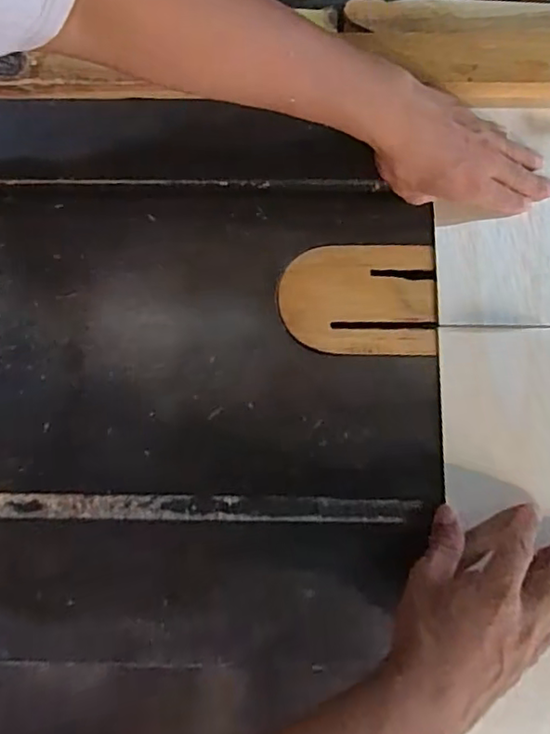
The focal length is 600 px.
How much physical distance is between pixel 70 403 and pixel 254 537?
0.613 ft

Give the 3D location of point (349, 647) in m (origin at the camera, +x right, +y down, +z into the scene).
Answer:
(0.057, 0.193, 0.540)

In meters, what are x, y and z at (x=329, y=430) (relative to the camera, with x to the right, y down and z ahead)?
(0.045, 0.039, 0.536)

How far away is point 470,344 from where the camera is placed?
524 millimetres

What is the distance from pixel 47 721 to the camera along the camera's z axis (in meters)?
0.55

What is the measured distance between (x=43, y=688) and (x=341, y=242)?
0.42 m

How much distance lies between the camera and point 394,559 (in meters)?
0.55

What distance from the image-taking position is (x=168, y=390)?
1.769 ft

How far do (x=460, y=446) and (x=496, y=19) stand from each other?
0.37 meters

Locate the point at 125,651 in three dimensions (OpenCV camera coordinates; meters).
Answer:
(-0.115, 0.200, 0.554)

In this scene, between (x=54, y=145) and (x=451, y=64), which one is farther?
(x=54, y=145)

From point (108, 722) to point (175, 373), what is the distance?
0.25 metres

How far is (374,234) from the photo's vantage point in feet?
1.70

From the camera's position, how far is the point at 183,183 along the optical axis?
0.53 meters

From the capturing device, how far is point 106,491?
0.55 metres

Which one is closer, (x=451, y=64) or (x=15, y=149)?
(x=451, y=64)

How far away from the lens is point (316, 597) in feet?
1.79

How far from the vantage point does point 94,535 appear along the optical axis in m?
0.56

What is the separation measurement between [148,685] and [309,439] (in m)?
0.22

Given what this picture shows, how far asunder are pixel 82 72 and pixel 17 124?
92mm
